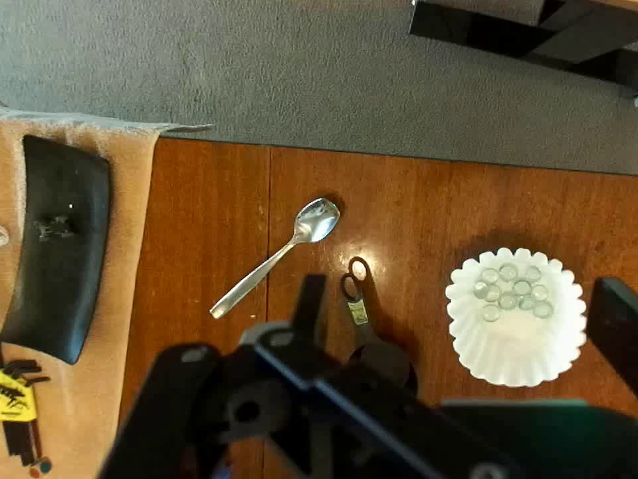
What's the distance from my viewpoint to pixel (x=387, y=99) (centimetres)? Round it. 127 cm
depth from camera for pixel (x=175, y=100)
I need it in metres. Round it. 1.40 m
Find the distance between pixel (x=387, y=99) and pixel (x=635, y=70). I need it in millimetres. 587 mm
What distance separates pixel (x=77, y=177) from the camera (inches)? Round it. 23 in
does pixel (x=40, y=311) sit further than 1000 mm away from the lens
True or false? false
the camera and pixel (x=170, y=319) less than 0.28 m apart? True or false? false
